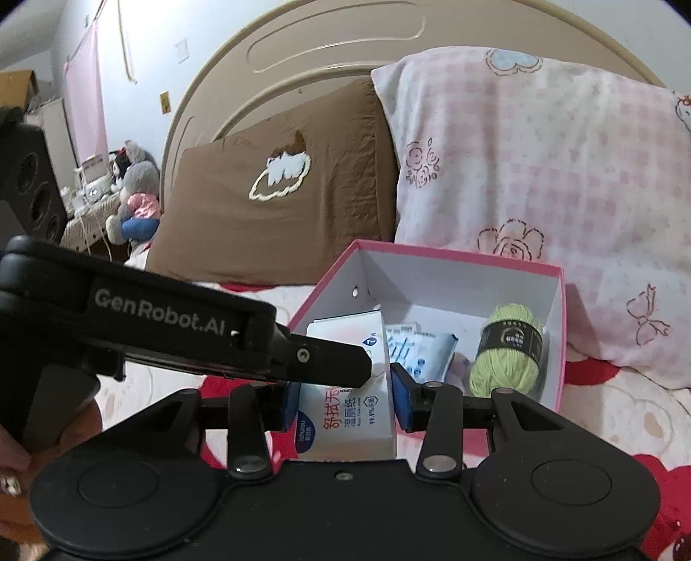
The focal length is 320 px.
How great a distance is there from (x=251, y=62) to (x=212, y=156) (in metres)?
0.253

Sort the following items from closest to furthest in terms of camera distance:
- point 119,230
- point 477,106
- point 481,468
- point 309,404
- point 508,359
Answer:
1. point 481,468
2. point 309,404
3. point 508,359
4. point 477,106
5. point 119,230

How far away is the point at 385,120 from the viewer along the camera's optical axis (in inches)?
18.11

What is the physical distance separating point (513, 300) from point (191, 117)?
0.927 metres

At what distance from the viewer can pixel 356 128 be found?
45.9 centimetres

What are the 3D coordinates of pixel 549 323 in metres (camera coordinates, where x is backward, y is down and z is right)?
(-0.350, 0.032, 0.263)

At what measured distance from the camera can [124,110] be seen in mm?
1067

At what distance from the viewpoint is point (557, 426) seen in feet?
0.208

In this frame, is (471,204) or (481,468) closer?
(481,468)

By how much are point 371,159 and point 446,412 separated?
18.16 inches

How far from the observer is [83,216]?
38.70 inches

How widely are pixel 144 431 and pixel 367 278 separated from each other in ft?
1.442

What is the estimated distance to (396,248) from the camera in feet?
1.391

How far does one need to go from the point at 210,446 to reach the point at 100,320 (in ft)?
1.229

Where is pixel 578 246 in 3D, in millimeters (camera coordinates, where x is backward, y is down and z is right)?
(-320, -66, 292)

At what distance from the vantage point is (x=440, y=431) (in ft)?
0.224

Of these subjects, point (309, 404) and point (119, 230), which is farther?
point (119, 230)

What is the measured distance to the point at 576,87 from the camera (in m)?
0.249

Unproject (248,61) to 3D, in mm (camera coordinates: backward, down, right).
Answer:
(-553, -533, -214)

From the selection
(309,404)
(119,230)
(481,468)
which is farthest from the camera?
(119,230)

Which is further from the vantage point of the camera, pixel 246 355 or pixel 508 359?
pixel 508 359

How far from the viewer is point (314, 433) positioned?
0.375 ft

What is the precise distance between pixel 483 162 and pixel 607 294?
23.1cm
